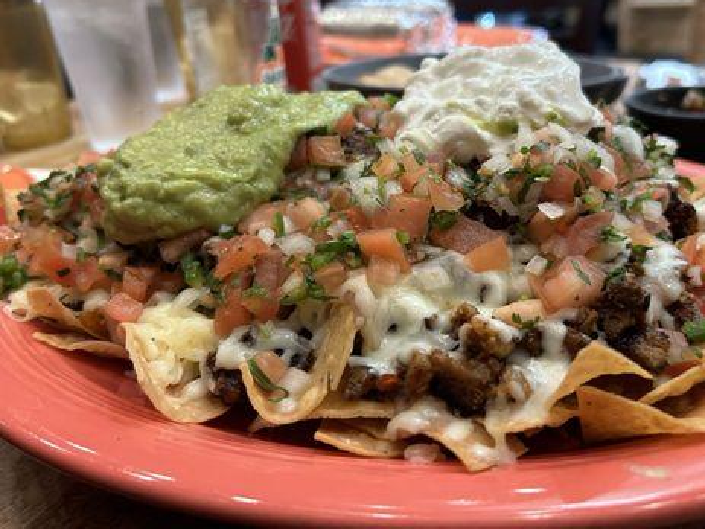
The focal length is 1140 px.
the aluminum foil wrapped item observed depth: 130.8 centimeters
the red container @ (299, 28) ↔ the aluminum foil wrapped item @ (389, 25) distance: 26.8 centimeters
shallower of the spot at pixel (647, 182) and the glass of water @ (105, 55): the spot at pixel (647, 182)
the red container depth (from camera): 105.7 centimeters
